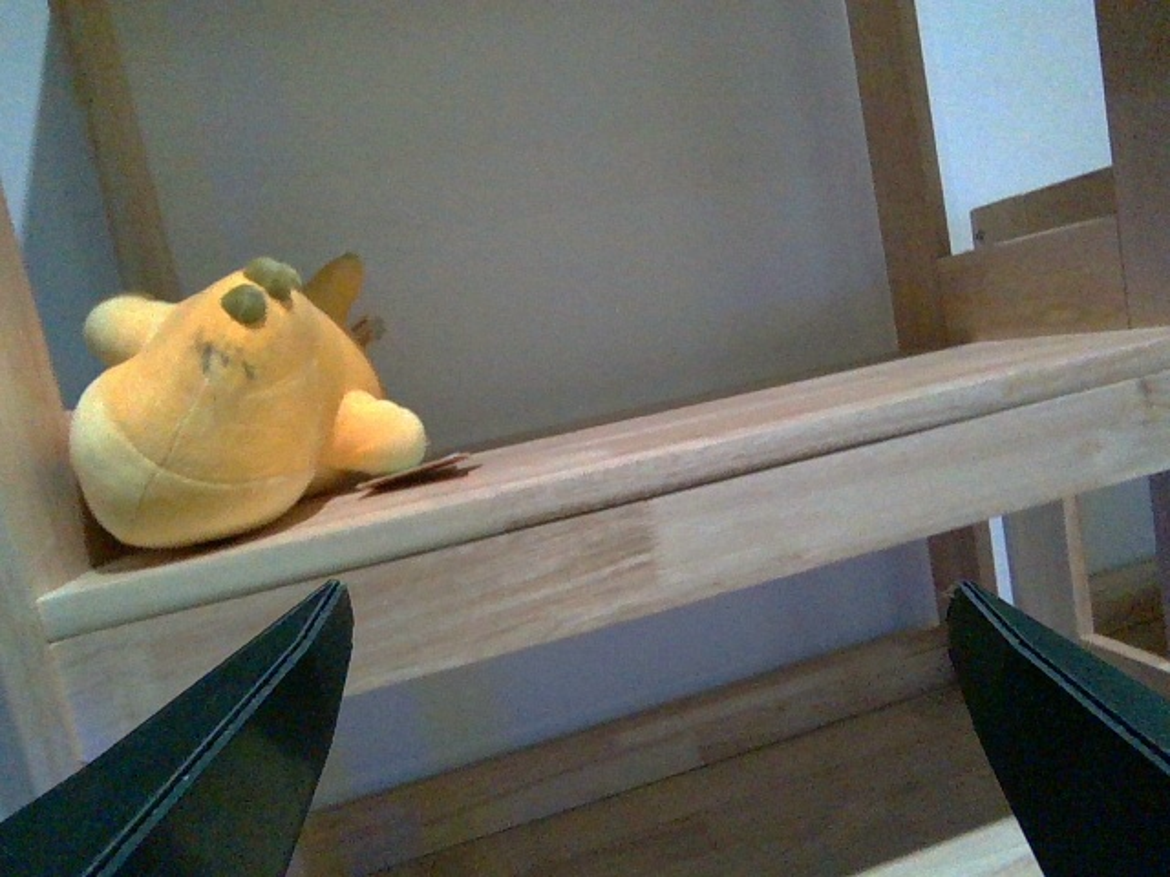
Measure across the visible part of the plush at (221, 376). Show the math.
Physical size ≈ 9.6 cm
Opposite edges: (192, 297), (275, 518)
Apparent size = √((275 − 192)² + (518 − 297)²) = 236 px
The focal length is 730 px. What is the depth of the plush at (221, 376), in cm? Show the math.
Distance from the camera = focal length × physical size ÷ apparent size = 730 × 9.6 ÷ 236 = 29.7 cm
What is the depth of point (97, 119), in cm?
52.1
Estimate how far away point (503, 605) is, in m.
0.296
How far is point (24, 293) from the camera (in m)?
0.294
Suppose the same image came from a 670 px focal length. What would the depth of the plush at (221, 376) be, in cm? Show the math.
Distance from the camera = focal length × physical size ÷ apparent size = 670 × 9.6 ÷ 236 = 27.3 cm
